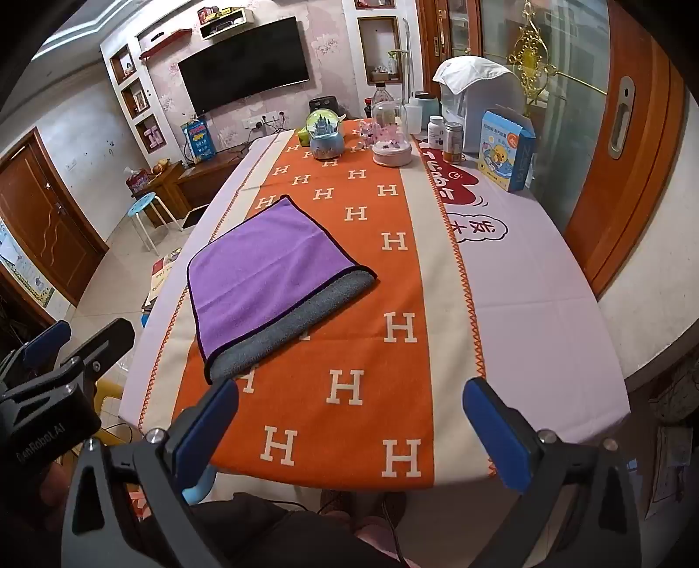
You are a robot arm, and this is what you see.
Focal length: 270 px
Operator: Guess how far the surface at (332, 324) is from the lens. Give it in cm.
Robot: Maybe 38.2 centimetres.
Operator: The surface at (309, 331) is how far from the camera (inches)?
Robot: The camera is 15.0 inches from the surface at (309, 331).
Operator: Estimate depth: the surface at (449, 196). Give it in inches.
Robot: Somewhere near 20.9 inches.
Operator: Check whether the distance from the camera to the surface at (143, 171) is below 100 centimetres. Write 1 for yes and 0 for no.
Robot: 0
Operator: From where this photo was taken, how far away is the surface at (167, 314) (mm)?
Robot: Approximately 445 millimetres.
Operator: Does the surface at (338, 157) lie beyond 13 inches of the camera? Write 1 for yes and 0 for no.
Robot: 1
